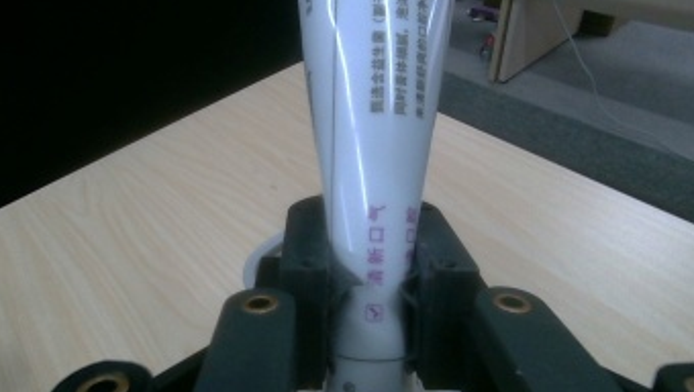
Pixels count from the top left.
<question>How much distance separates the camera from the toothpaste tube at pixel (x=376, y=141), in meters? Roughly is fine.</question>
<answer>0.08 m.</answer>
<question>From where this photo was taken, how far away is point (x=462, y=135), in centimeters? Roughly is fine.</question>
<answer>48 cm.</answer>
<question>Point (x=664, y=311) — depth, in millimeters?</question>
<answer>319 mm.</answer>
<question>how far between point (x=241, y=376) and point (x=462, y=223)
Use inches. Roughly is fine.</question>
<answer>14 in.</answer>
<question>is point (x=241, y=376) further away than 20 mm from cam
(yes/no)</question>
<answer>Yes.</answer>
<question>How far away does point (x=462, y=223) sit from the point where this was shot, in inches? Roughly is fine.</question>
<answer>15 in.</answer>
